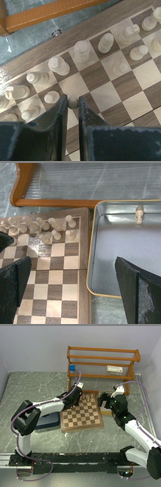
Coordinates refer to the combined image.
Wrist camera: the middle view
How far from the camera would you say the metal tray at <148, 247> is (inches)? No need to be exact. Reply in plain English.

Depth: 12 inches.

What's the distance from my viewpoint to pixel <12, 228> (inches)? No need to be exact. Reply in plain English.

Approximately 14 inches.

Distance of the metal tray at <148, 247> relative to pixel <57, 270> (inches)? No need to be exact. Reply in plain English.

~8 inches

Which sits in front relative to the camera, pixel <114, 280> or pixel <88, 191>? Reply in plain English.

Pixel <114, 280> is nearer.

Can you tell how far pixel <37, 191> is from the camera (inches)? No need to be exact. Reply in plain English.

17 inches, roughly.

